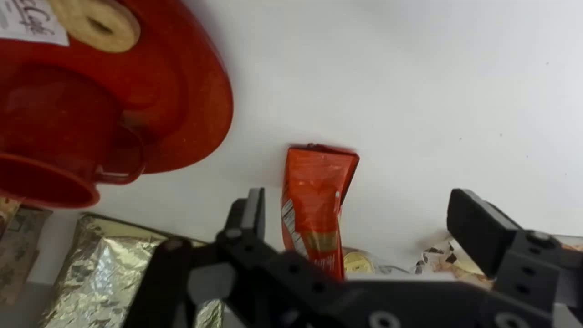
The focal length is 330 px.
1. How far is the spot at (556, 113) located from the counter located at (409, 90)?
about 12.1cm
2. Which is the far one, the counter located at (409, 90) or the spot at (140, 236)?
the spot at (140, 236)
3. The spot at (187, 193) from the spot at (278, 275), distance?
about 34.8cm
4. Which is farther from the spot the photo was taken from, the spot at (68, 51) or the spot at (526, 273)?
the spot at (68, 51)
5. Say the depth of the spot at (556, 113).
about 26.1cm
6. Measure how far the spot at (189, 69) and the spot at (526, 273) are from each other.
about 21.4cm
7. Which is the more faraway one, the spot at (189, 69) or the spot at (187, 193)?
the spot at (187, 193)
